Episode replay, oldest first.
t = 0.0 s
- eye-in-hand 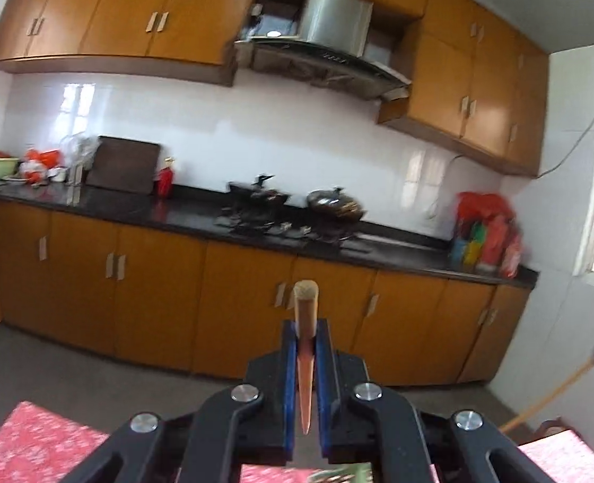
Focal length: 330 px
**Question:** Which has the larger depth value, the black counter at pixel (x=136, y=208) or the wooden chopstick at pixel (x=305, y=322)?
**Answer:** black counter

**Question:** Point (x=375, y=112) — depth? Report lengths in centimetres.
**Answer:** 181

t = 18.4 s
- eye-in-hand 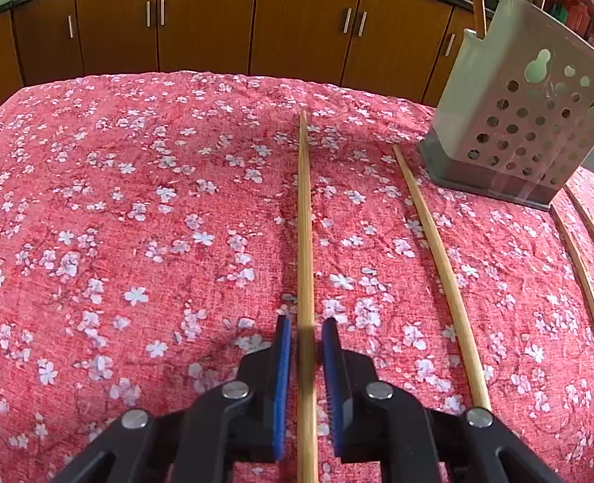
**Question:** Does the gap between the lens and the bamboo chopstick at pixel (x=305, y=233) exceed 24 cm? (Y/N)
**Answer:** N

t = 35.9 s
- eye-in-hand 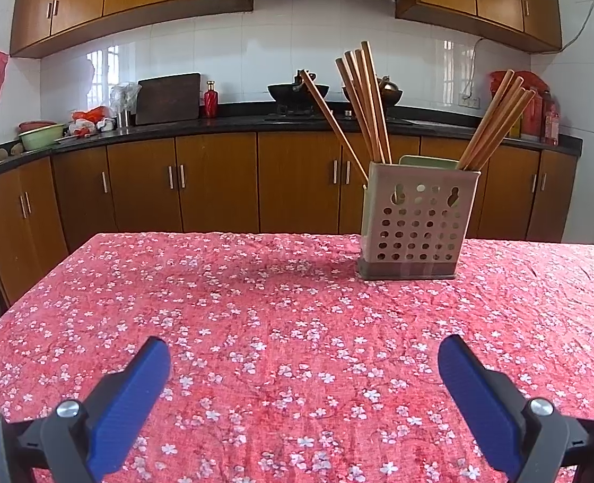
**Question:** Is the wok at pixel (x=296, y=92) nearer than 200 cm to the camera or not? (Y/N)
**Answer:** Y

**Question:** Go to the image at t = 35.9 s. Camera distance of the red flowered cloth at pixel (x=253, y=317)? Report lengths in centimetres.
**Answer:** 31

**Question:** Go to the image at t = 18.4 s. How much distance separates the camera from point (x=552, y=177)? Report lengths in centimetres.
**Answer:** 19

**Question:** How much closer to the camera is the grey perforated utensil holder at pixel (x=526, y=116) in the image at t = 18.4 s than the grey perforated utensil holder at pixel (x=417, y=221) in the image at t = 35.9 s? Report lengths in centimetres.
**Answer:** 19

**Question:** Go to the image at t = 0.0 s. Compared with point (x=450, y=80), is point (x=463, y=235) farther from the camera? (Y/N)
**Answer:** Y

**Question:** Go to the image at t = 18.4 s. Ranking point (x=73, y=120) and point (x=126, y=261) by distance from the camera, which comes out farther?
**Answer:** point (x=73, y=120)

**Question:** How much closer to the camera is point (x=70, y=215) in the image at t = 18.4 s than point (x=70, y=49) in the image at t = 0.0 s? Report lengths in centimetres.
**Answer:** 97

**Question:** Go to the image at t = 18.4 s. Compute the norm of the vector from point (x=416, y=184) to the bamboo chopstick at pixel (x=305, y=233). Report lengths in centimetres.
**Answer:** 9

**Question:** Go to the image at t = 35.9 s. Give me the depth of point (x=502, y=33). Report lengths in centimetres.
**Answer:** 141

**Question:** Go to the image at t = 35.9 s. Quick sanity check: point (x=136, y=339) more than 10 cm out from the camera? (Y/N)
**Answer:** Y

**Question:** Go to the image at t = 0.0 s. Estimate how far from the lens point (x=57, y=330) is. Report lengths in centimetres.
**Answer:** 124

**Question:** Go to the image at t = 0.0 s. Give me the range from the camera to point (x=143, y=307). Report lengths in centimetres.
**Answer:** 128

